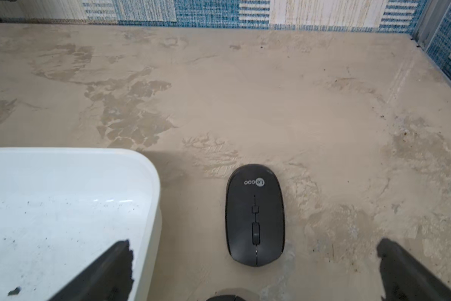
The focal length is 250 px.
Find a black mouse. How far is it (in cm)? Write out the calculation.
Position in the image: (253, 201)
Opposite edges: (225, 215), (283, 215)
Size in the image = 283 - 225 = 58 px
True size ≈ 5.7 cm
Distance from the camera = focal length · true size / size in the image = 250 · 5.7 / 58 = 24.6 cm
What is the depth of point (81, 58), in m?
0.466
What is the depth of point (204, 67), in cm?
46.0
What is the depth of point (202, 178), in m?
0.302
